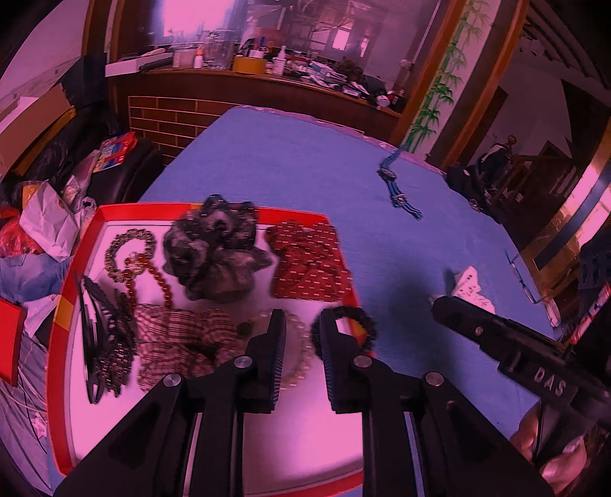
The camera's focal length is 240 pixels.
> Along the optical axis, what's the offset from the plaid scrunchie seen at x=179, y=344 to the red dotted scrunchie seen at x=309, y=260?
3.0in
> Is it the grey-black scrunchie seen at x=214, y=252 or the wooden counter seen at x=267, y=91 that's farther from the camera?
the wooden counter
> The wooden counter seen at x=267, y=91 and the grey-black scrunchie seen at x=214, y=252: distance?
26.3in
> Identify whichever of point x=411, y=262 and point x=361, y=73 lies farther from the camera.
point x=361, y=73
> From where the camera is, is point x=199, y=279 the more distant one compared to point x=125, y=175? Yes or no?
no
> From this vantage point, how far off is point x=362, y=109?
25.4in
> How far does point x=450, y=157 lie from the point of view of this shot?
29.2in
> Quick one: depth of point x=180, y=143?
29.8in
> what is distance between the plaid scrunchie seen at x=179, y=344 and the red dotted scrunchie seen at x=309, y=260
5.0in
